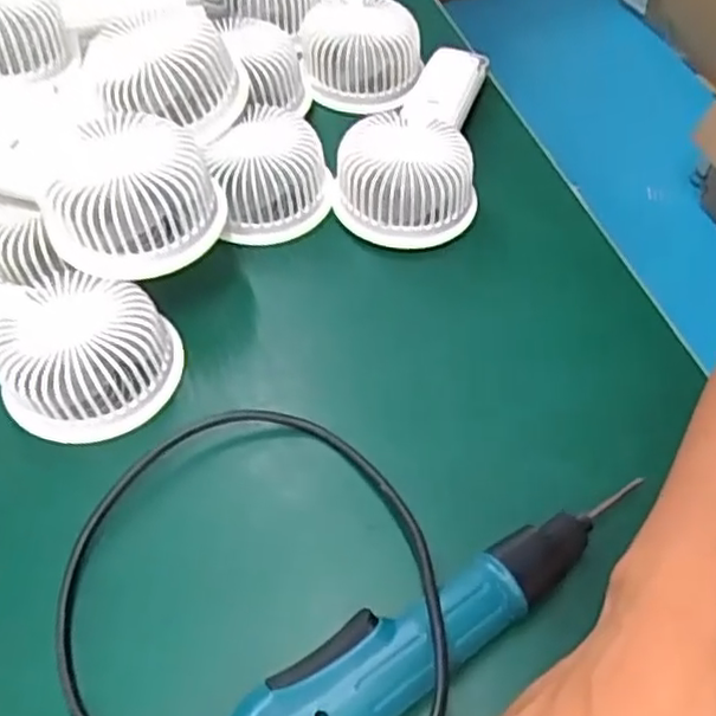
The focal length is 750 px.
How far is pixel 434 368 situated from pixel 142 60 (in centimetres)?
23.4

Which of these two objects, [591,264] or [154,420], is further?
[591,264]

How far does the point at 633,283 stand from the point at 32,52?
1.244 feet

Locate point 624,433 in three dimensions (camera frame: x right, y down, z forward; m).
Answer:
(0.142, 0.040, 0.383)

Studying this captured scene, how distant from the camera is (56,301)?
1.308 ft

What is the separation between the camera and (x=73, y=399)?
0.382 m

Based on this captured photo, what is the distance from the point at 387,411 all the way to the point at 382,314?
2.50 inches

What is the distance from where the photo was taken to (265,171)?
0.450m

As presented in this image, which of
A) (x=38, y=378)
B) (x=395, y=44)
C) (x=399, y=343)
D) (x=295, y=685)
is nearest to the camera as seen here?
(x=295, y=685)

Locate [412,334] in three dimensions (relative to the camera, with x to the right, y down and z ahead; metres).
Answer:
(0.033, -0.012, 0.436)

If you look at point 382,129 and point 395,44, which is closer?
point 382,129

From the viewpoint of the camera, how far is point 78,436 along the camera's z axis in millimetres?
393

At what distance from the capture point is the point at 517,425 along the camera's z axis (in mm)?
398

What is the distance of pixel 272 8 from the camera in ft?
1.795

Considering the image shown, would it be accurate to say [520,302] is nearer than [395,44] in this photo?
Yes

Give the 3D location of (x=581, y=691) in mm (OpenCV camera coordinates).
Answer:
(85, 127, 266)

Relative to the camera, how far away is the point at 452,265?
18.22 inches

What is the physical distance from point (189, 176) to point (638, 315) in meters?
0.260

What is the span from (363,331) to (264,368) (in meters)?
0.060

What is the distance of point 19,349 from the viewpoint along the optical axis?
0.386m

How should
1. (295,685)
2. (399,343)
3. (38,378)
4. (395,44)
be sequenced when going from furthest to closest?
(395,44), (399,343), (38,378), (295,685)

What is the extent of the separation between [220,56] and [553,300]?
0.789 feet

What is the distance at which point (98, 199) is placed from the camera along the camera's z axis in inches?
15.31
